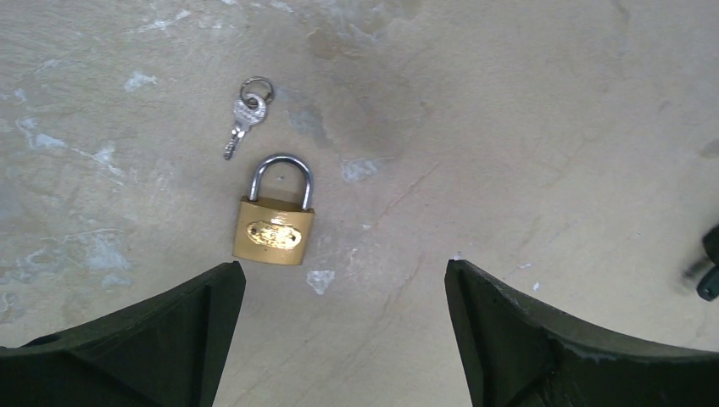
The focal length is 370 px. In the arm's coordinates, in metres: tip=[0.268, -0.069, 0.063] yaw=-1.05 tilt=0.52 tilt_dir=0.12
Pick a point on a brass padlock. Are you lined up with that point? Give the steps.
Brass padlock: pixel (275, 220)
Where the gripper would land: (327, 217)
Gap right in the image ~ -0.028 m
Gap up in the image ~ 0.004 m
Image right, in the arm's axes = (cos(yaw), sin(yaw)) = (cos(-1.05), sin(-1.05)) = (0.498, -0.867)
Image up, in the arm's axes = (-sin(yaw), cos(yaw)) = (0.867, 0.498)
Move = gap right * image right + gap up * image up = -0.028 * (0.498, -0.867) + 0.004 * (0.867, 0.498) = (-0.010, 0.026) m
Goal = tip + move = (0.268, -0.069) + (-0.010, 0.026) = (0.258, -0.043) m
Length of the move = sqrt((-0.010)**2 + 0.026**2) = 0.028 m
Lined up (within 0.02 m)? 0.028 >= 0.02, so no
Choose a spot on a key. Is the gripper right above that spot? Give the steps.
Key: pixel (250, 114)
Where the gripper would land: (327, 217)
Gap right in the image ~ -0.035 m
Gap up in the image ~ 0.055 m
Image right, in the arm's axes = (cos(yaw), sin(yaw)) = (cos(-1.05), sin(-1.05)) = (0.498, -0.867)
Image up, in the arm's axes = (-sin(yaw), cos(yaw)) = (0.867, 0.498)
Move = gap right * image right + gap up * image up = -0.035 * (0.498, -0.867) + 0.055 * (0.867, 0.498) = (0.030, 0.058) m
Goal = tip + move = (0.268, -0.069) + (0.030, 0.058) = (0.298, -0.011) m
Length of the move = sqrt(0.030**2 + 0.058**2) = 0.065 m
Lined up (within 0.02 m)? 0.065 >= 0.02, so no
